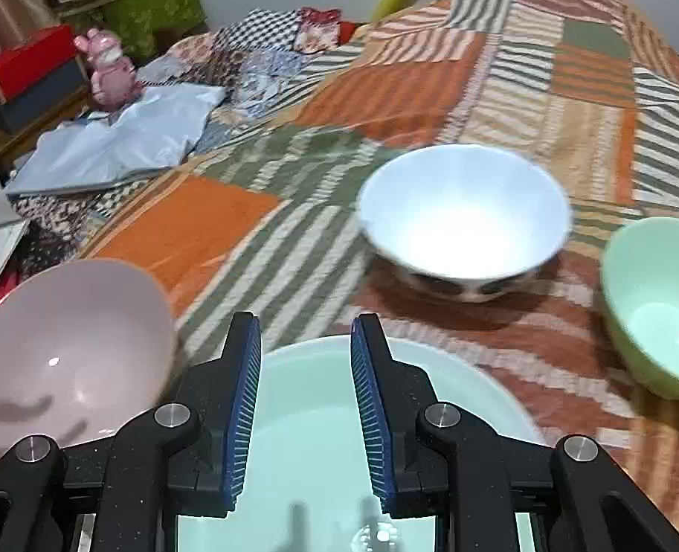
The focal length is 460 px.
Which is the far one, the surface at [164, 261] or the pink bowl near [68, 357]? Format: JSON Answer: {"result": "surface at [164, 261]"}
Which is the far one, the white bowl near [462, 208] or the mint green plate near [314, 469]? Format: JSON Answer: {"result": "white bowl"}
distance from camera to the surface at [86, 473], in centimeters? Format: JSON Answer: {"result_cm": 7}
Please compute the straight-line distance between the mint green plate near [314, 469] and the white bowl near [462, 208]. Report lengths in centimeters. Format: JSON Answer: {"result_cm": 22}
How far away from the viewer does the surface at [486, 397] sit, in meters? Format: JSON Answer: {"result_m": 0.22}
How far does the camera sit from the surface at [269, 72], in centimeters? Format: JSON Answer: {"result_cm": 100}
